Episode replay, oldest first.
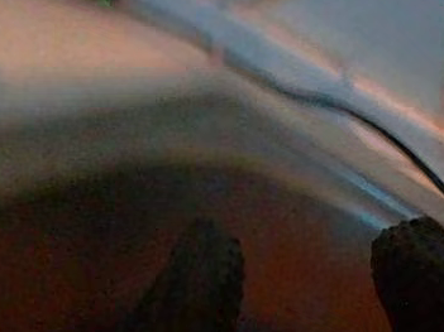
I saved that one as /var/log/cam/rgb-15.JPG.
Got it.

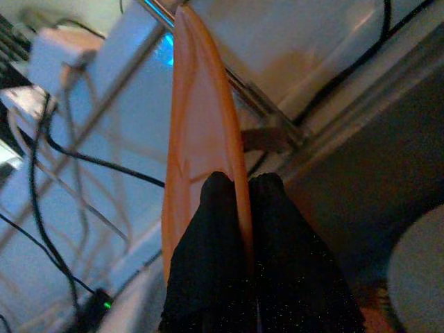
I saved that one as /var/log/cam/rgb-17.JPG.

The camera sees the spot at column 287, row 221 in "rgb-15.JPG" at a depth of 29.1cm.
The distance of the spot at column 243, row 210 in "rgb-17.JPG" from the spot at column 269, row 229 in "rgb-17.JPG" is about 0.9cm.
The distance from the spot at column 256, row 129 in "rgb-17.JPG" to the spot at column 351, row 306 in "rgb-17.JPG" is 22.9cm.
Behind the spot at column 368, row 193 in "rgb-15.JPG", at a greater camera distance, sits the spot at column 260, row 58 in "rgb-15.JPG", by 9.7cm.
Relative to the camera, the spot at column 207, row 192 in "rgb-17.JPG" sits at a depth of 7.8cm.
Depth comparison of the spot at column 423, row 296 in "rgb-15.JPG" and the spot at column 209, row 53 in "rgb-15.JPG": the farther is the spot at column 209, row 53 in "rgb-15.JPG".
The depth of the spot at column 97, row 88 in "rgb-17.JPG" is 32.8cm.
